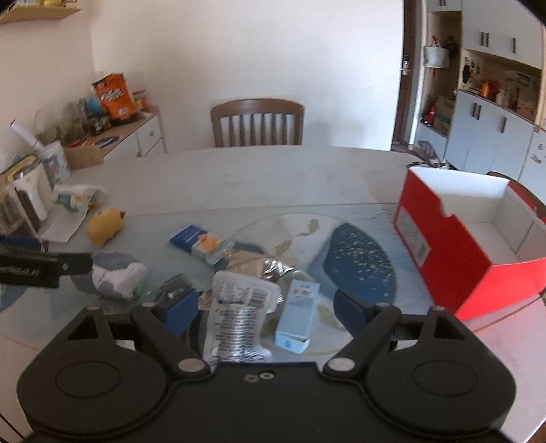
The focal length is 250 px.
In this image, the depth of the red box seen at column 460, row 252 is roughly 8.2 in.
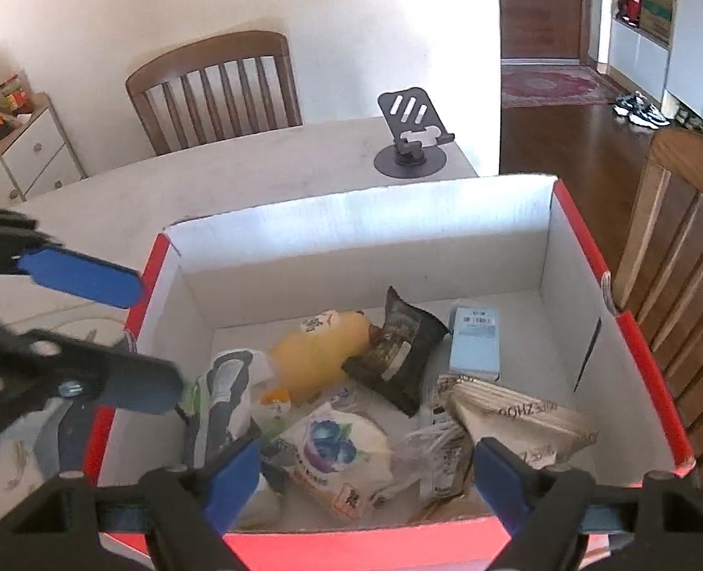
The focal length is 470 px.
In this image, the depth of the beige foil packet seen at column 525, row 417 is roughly 9.1 in.
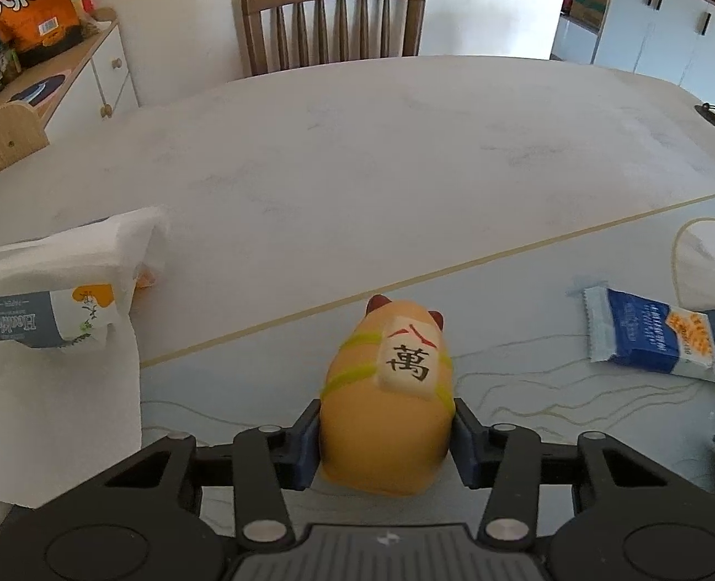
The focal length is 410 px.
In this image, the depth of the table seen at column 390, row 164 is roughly 10.9 in.
